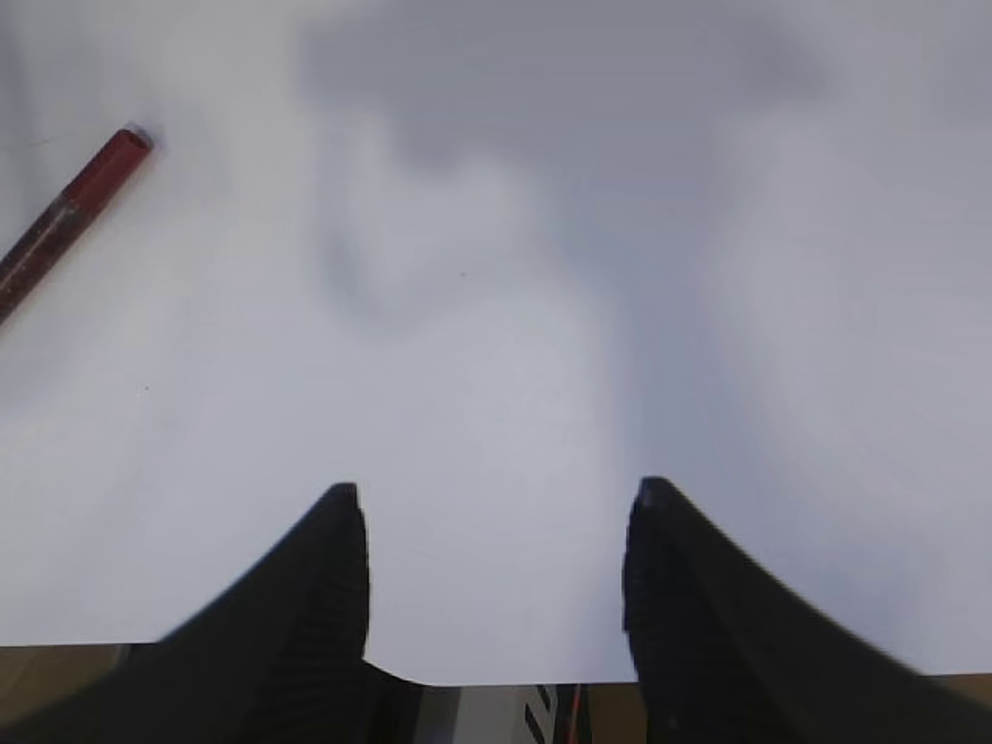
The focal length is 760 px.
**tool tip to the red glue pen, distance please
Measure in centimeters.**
23 cm

